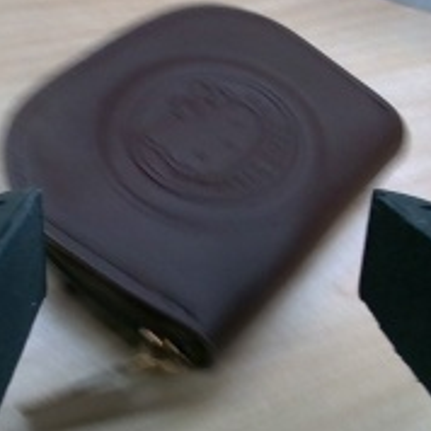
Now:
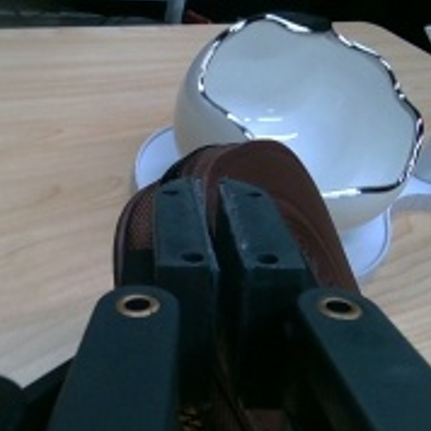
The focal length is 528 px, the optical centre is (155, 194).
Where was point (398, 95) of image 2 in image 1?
out of view
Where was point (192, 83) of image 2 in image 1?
out of view
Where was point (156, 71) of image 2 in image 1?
out of view
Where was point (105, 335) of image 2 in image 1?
on the gripper
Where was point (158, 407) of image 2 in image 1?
on the gripper
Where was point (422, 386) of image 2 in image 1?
on the gripper
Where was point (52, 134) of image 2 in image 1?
out of view
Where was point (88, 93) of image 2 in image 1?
out of view
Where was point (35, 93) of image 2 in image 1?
out of view
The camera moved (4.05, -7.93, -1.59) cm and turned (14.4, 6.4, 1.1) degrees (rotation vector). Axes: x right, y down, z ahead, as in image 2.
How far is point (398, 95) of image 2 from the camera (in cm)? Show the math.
Match in image 1: out of view, so can't triangulate
Depth ~ 30.4 cm
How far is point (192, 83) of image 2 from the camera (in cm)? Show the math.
Match in image 1: out of view, so can't triangulate
Depth ~ 26.7 cm
